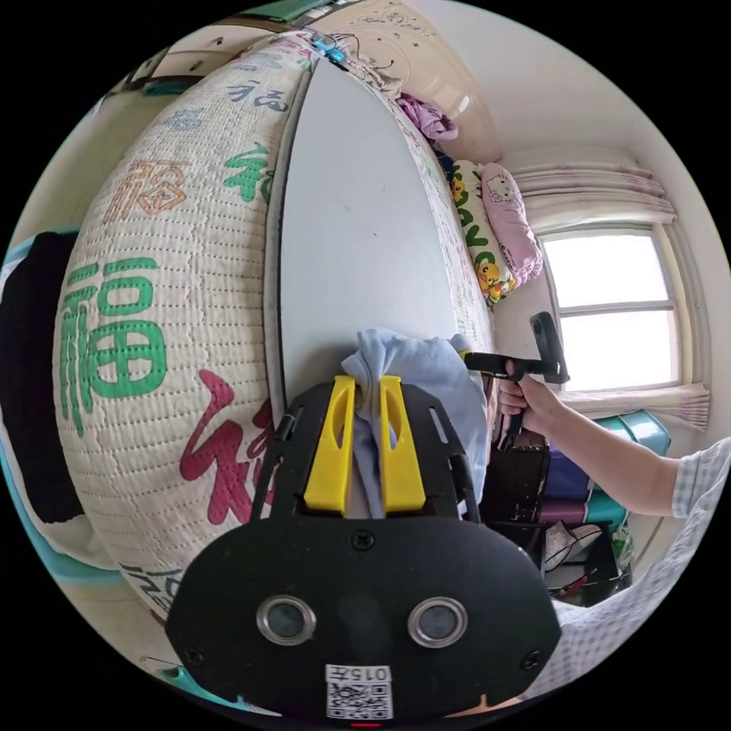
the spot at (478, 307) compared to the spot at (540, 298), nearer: the spot at (478, 307)
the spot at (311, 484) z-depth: 6.5cm
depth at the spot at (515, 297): 122.7cm
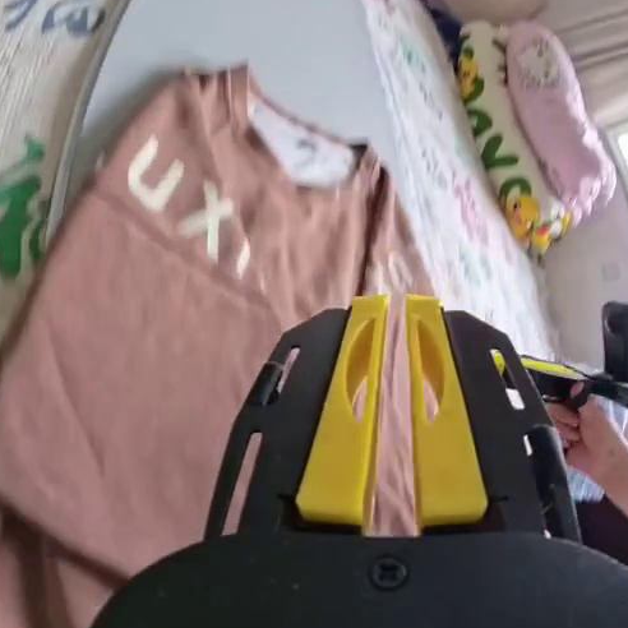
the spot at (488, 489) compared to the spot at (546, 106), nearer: the spot at (488, 489)
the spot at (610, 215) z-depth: 105.7cm
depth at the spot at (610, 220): 106.1cm
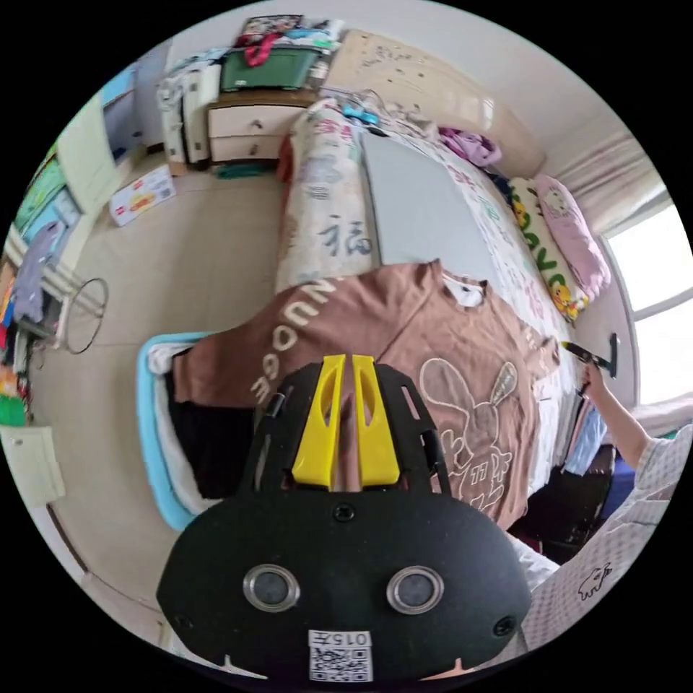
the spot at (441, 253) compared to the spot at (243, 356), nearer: the spot at (243, 356)
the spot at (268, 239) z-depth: 67.6cm
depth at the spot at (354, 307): 29.0cm
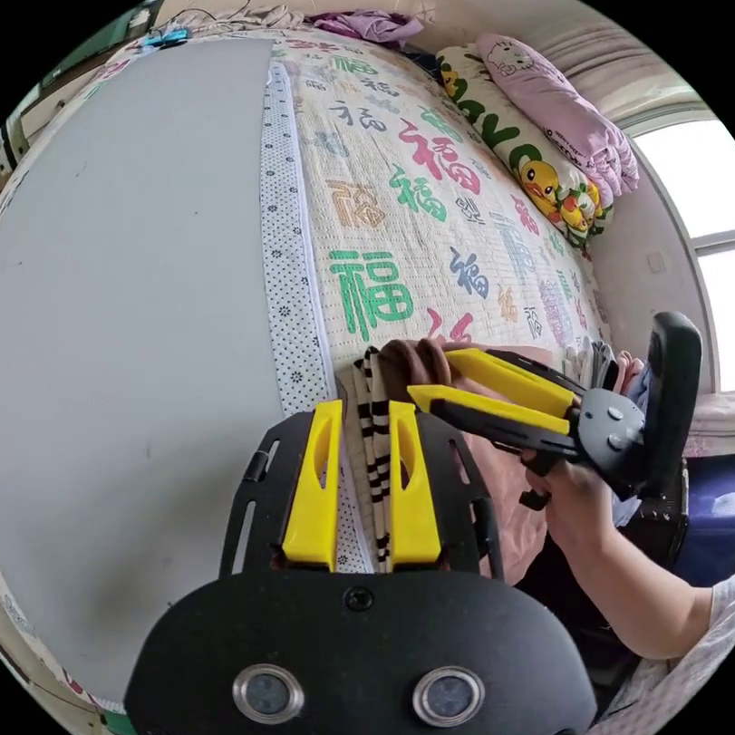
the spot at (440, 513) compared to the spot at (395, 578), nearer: the spot at (395, 578)
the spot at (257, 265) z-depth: 18.2cm
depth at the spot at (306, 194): 21.4cm
